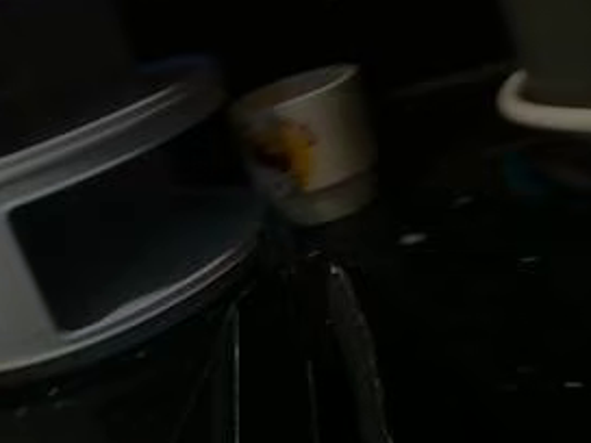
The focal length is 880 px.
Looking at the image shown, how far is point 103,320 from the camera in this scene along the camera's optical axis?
46.0 centimetres

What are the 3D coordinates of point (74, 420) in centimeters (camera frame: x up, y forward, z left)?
(-9.1, 41.1, 10.3)

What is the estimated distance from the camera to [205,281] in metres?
0.487

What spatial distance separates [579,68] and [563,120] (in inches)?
1.12

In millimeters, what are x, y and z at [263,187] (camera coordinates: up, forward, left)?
(23, 548, 20)

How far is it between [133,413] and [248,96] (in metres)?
0.236

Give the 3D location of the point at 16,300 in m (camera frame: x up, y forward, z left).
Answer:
(-0.040, 0.455, 0.146)

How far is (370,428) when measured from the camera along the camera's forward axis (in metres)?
0.072

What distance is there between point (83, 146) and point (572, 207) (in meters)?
0.253

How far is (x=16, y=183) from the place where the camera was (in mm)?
440

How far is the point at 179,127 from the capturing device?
475 millimetres

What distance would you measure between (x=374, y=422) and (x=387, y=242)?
416mm

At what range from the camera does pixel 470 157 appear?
1.834 ft

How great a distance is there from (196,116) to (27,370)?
16.4 centimetres

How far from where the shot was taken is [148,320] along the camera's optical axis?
1.535ft

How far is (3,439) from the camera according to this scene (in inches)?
16.16

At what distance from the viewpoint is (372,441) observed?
71mm

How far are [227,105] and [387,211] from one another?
0.119m
